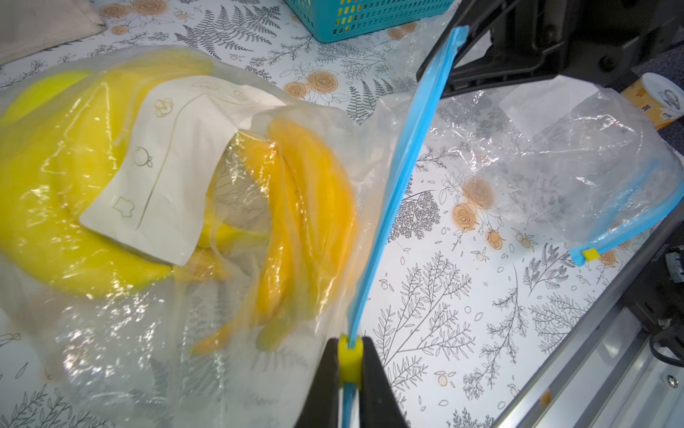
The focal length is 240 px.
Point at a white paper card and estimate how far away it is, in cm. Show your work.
Pixel: (136, 199)
Opposite edges: (126, 244), (227, 81)
Span in the image = √((227 − 126)² + (244 − 81)²) = 192 px
Physical span ≈ 13.3 cm
Depth = focal length × physical span / span in the image = 240 × 13.3 / 192 = 16.6 cm
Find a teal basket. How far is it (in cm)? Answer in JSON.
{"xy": [336, 21], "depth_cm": 32.2}
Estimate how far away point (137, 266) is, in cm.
17.4
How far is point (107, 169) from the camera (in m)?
0.159
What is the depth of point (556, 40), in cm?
12.3
